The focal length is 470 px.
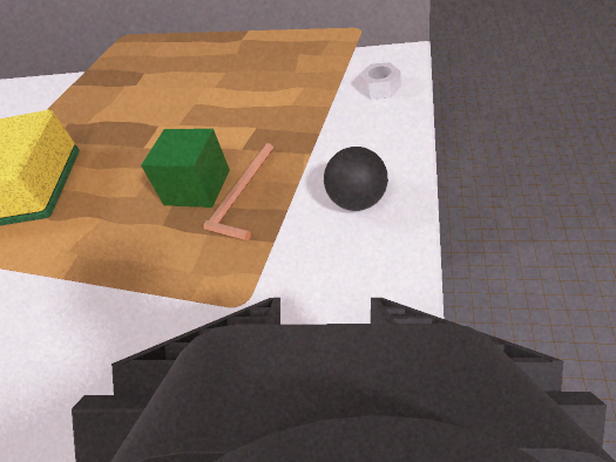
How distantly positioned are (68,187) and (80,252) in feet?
0.235

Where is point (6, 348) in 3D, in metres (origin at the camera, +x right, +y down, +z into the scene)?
(-0.161, 0.063, 0.255)

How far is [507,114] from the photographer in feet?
5.023

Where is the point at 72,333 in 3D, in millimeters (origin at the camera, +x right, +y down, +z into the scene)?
(-126, 55, 254)

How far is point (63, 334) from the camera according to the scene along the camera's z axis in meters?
0.255

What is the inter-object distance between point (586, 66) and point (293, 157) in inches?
67.15

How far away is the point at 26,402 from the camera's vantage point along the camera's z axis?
23.2 centimetres

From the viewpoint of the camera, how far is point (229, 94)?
0.385 m

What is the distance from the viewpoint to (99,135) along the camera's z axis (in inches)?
14.88

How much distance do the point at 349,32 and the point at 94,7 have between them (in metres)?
0.559

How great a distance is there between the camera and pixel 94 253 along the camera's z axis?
291 millimetres

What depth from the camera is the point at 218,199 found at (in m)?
0.303

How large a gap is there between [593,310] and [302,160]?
996mm

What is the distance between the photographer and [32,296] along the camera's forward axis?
0.277 m
